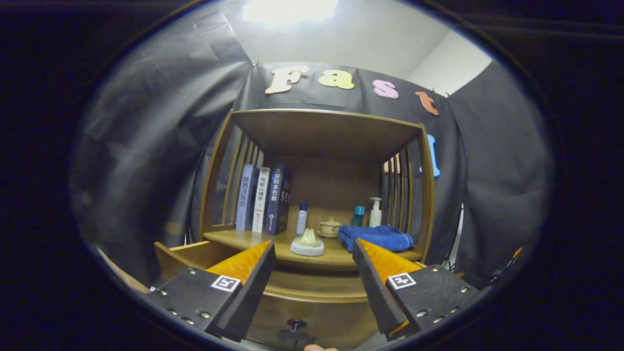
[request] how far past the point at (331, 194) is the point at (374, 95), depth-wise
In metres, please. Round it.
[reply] 0.13
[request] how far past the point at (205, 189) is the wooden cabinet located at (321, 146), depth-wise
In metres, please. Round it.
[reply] 0.26
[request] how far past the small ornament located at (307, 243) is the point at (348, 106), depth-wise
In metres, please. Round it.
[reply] 0.45
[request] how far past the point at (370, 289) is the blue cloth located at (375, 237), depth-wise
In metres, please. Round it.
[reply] 0.27
